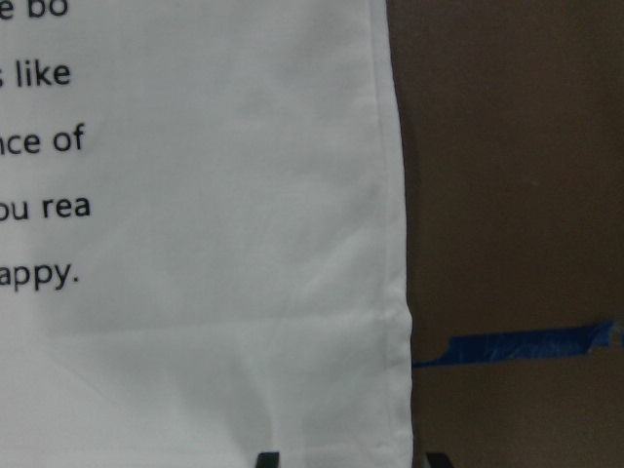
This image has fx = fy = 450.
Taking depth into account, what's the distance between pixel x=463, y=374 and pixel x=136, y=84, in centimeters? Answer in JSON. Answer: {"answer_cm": 15.0}
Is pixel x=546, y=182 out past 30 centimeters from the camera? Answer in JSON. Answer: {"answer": false}
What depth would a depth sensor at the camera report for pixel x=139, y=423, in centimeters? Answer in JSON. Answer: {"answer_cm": 15.9}
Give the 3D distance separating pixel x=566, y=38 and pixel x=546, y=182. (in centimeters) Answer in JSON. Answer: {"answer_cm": 4.8}
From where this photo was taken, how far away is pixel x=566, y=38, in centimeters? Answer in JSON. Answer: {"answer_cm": 15.0}
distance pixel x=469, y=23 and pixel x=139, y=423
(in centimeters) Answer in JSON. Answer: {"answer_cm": 17.8}
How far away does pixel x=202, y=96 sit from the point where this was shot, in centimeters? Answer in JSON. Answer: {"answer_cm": 15.1}
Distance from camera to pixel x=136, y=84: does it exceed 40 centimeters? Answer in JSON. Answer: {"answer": false}
